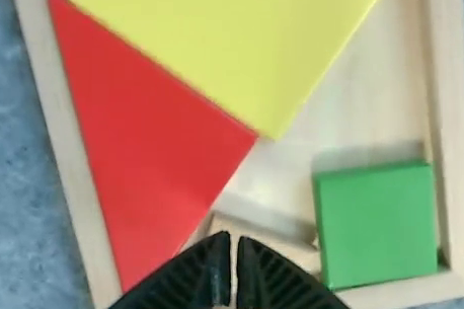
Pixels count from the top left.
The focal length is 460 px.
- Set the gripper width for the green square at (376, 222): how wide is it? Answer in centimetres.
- 3.6 cm.
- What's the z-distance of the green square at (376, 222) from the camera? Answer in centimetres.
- 13.8 cm.
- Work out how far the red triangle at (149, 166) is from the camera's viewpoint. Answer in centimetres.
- 13.1 cm.
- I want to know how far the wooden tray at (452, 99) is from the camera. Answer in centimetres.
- 13.4 cm.
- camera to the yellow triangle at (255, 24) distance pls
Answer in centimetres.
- 12.5 cm.
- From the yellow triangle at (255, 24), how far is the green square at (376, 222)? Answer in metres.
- 0.068 m.
